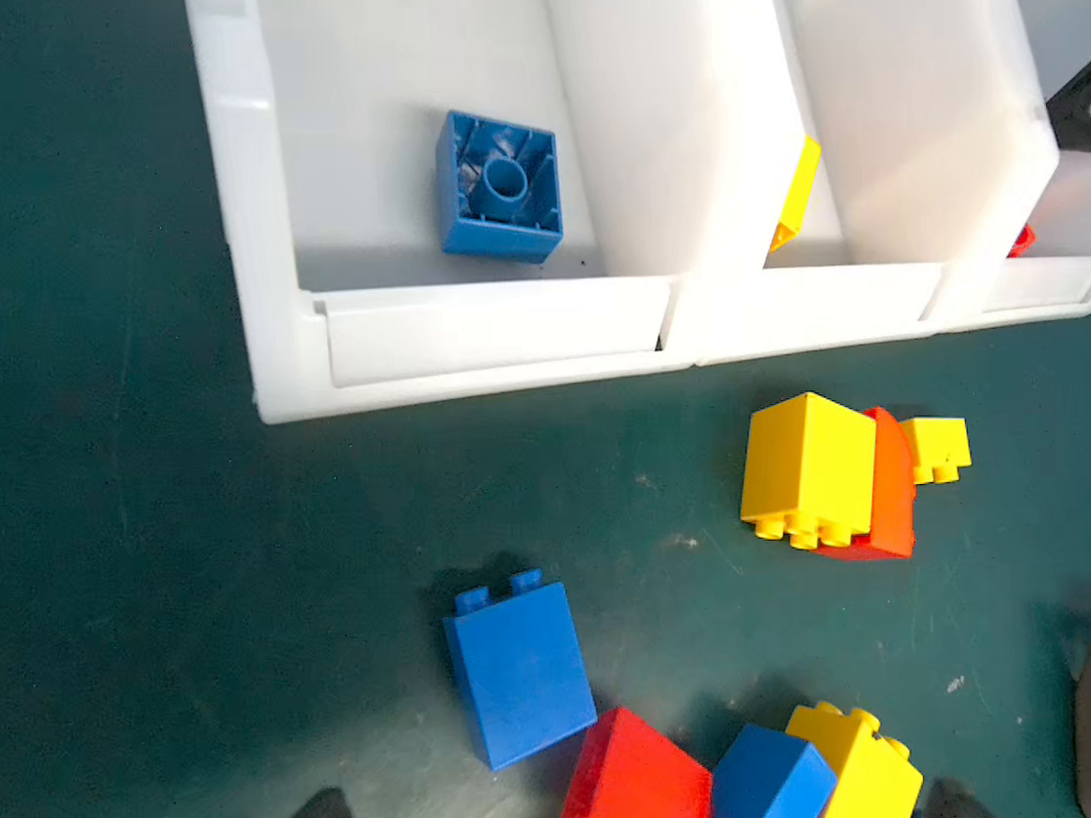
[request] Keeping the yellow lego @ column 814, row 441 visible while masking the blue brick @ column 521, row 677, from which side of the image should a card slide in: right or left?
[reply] Left
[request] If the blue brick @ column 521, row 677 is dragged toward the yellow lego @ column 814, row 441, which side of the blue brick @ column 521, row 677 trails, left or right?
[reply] Left
